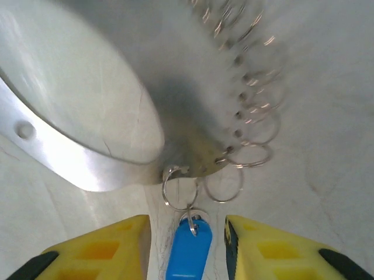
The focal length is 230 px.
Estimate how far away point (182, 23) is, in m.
0.11
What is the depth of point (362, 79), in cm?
12.6
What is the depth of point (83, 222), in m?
0.13
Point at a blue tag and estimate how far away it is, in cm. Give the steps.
Location: (187, 259)
Edge pixels: (171, 246), (207, 254)
Apparent size = sqrt((207 - 171)**2 + (254 - 246)**2) = 37 px
True size ~ 2.0 cm
Distance = focal length * true size / apparent size = 230 * 2.0 / 37 = 12.4 cm
